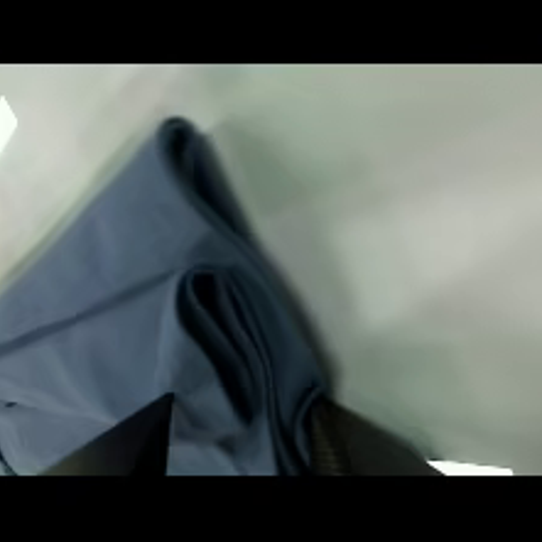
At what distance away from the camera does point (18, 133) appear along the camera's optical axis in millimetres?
245

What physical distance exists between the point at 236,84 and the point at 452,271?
2.90 inches

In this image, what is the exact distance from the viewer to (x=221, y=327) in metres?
0.192

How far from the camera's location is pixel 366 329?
15.6 cm

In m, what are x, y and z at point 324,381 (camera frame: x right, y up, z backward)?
(0.017, -0.035, -0.177)

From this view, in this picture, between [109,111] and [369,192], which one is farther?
[109,111]

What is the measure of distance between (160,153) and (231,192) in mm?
29

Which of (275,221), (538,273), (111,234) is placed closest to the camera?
(538,273)

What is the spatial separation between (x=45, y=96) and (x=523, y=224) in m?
0.180

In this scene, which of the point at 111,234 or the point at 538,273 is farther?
the point at 111,234

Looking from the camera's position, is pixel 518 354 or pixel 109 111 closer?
pixel 518 354

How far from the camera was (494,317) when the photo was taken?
5.00 inches

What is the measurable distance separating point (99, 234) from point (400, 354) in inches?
5.18

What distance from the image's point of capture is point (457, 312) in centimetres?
13.3

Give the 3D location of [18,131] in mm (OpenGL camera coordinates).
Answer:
(-111, 61, -244)

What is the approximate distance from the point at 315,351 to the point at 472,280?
60mm

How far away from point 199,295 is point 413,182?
88 millimetres

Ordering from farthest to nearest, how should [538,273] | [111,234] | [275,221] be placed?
[111,234]
[275,221]
[538,273]

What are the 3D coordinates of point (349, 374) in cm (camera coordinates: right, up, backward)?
(2.3, -3.0, -16.5)

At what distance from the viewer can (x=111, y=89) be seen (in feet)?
0.616

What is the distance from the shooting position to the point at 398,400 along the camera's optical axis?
0.512 ft

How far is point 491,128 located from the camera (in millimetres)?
115

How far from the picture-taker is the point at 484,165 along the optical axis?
11.8 cm
